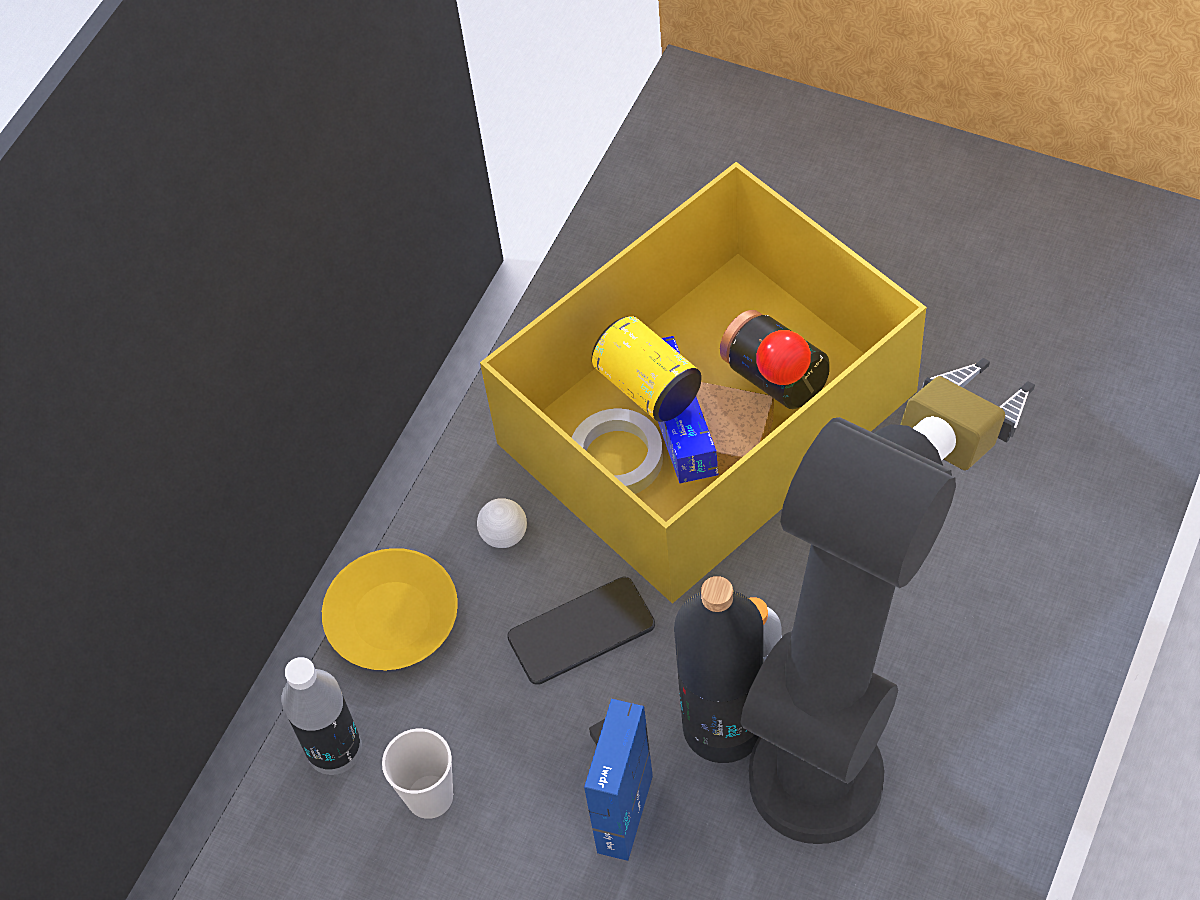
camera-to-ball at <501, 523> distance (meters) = 2.30
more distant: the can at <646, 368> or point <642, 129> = point <642, 129>
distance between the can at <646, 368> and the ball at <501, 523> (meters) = 0.24
